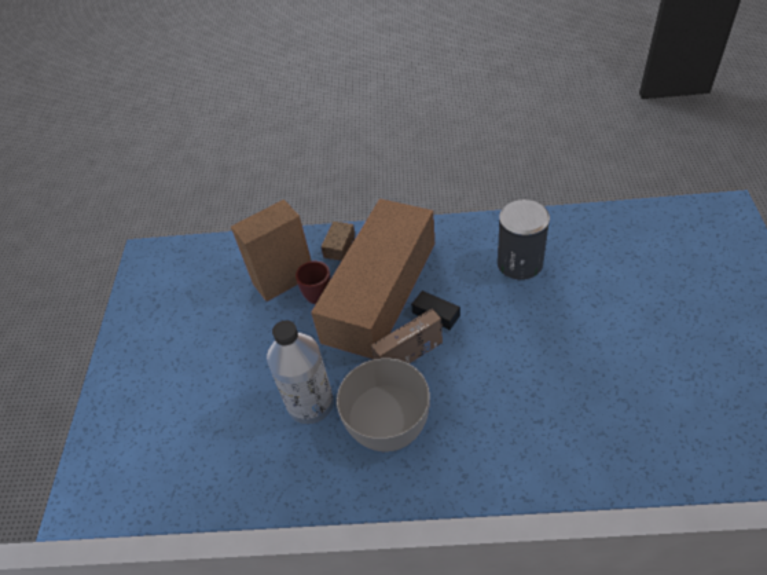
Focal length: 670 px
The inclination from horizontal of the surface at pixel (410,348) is 90 deg.
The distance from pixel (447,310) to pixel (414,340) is 9 cm.
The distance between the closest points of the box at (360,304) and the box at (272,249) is 7 cm.
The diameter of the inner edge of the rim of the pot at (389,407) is 12 cm.
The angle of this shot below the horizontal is 49 deg.
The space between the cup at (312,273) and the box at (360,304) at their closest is 2 cm.
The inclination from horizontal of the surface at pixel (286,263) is 90 deg.
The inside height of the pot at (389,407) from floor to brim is 5 cm.
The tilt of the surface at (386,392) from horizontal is 1 deg.
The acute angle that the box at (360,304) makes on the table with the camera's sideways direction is 67 deg.
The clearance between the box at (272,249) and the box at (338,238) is 3 cm.
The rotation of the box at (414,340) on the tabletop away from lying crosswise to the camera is 34 deg.
